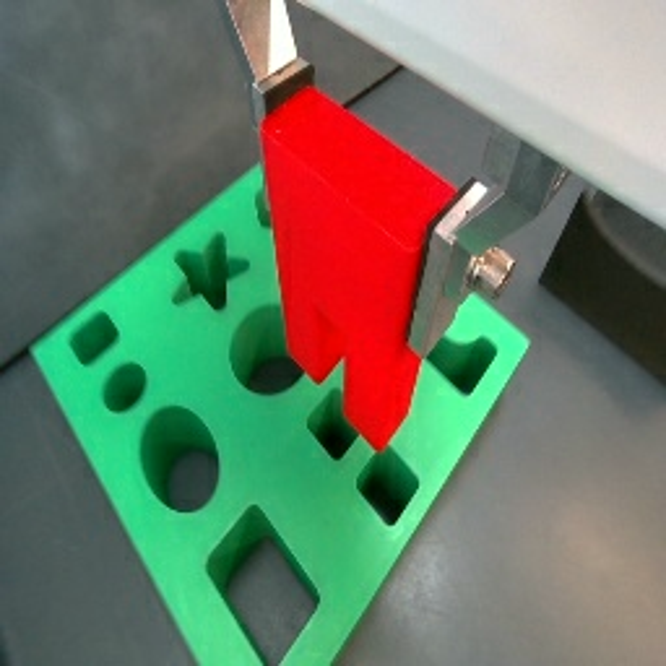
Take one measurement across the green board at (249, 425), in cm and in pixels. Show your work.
Physical span ≈ 23.9 cm
Opposite edges: (73, 315), (415, 528)
Span in the image = √((415 - 73)² + (528 - 315)²) = 403 px
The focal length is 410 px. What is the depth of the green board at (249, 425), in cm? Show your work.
Distance = focal length · physical span / span in the image = 410 · 23.9 / 403 = 24.3 cm
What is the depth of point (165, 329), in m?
0.265
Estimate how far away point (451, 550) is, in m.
0.251
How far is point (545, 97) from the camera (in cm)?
6.3
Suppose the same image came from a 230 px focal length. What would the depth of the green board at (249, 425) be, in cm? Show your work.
Distance = focal length · physical span / span in the image = 230 · 23.9 / 403 = 13.6 cm
